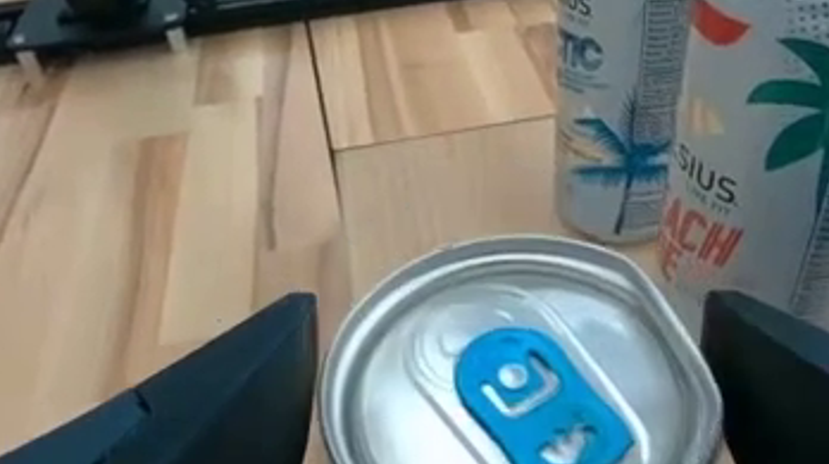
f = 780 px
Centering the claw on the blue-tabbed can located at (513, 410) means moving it 2 millimeters to the left and 6 millimeters down.
